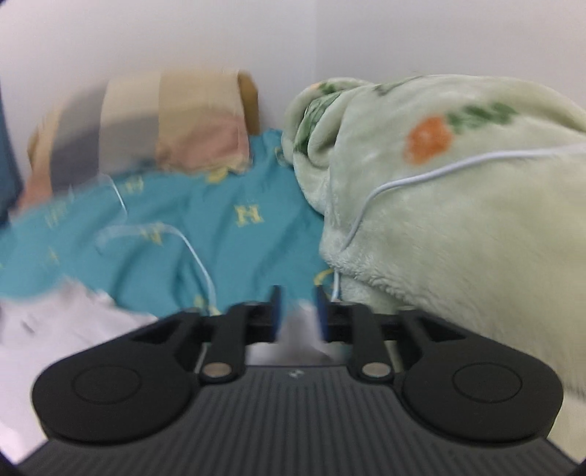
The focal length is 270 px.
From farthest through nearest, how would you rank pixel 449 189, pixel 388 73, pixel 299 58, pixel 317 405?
pixel 299 58 > pixel 388 73 > pixel 449 189 > pixel 317 405

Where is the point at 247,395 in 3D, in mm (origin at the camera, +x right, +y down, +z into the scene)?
(-10, 35, 48)

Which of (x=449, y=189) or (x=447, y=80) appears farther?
(x=447, y=80)

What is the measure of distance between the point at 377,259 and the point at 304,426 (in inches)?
5.78

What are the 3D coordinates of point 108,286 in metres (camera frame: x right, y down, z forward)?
(-0.239, 0.074, 0.277)

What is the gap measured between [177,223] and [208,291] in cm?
16.2

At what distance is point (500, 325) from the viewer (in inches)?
3.51

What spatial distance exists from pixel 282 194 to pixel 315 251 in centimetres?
15.8

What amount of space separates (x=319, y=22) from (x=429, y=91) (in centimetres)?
94.7

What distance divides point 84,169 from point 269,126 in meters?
0.697

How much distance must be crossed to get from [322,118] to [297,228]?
0.202m

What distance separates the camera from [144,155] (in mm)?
580

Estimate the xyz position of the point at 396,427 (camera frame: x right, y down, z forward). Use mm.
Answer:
(18, 37, 38)

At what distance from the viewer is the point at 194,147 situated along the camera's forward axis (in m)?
0.611

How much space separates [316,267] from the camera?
12.51 inches

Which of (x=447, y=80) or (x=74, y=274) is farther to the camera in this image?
(x=74, y=274)

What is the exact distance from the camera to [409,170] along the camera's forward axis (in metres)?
0.161

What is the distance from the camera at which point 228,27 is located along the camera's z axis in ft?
2.503

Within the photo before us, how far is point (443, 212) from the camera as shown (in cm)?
12.6

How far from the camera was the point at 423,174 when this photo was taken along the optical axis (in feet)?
0.473

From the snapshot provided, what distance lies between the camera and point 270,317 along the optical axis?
0.095 metres

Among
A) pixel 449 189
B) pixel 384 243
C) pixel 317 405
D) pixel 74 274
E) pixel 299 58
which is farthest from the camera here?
pixel 299 58

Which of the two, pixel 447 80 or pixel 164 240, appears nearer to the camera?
pixel 447 80
